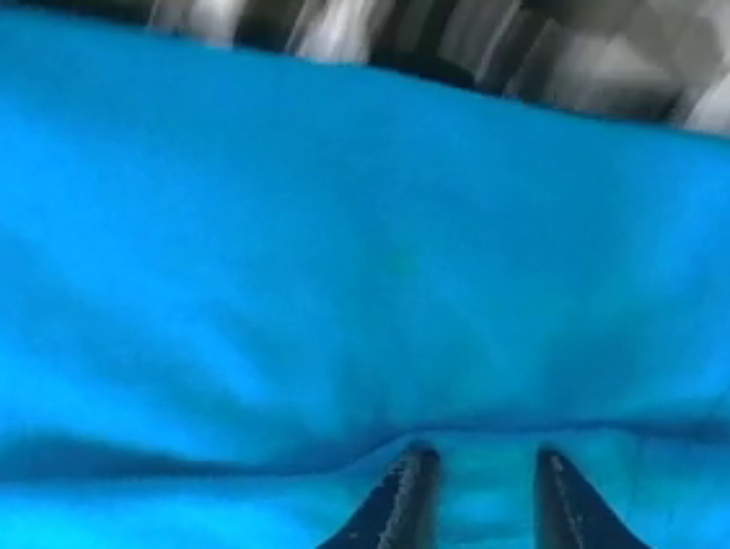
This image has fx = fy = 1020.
### Determine whether the blue cloth located at (172, 283) is located at a distance greater than 27 centimeters from the camera.
No

### What depth would a depth sensor at the camera report for the spot at (195, 301)? Answer in a sentence.
The estimated depth of the spot at (195, 301) from the camera is 13.0 centimeters.

### What's the distance from my viewpoint to the spot at (669, 128)? Answer in a sentence.
From the viewpoint of this photo, the spot at (669, 128) is 12.5 centimeters away.

### Compute the depth of the spot at (327, 283) in camera coordinates. Answer in a sentence.
By my estimate, the spot at (327, 283) is 13.0 centimeters from the camera.

### Range to the spot at (446, 200)? Answer in a sentence.
The spot at (446, 200) lies at roughly 12.6 centimeters from the camera.

### Quick one: depth of the spot at (298, 495)? Answer in a sentence.
Measured from the camera, the spot at (298, 495) is 14.0 centimeters away.

### What is the depth value of the spot at (503, 384)? Answer in a sentence.
The distance between the lens and the spot at (503, 384) is 13.6 centimeters.

### Estimate depth: the spot at (242, 343). Answer in a sentence.
Looking through the camera, the spot at (242, 343) is about 13.3 centimeters away.

